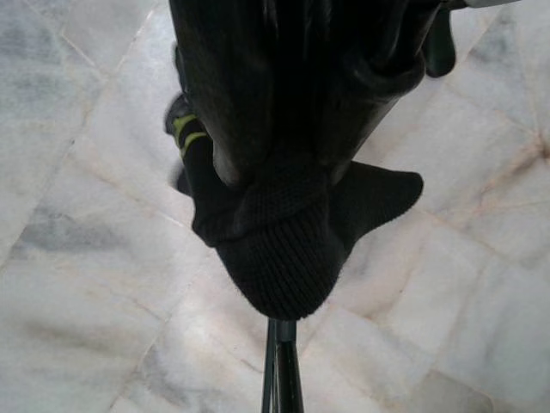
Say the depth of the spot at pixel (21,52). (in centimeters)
56.6 cm.
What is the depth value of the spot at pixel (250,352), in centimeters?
68.4 cm.
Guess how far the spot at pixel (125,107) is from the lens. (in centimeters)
59.6 cm.
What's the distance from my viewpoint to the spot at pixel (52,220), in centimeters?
61.9 cm.
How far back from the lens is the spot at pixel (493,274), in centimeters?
70.8 cm.
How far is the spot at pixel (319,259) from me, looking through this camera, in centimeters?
6.6 cm.
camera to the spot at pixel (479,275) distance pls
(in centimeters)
70.6 cm.
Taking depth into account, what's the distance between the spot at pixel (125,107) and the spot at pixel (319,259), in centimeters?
62.6 cm.
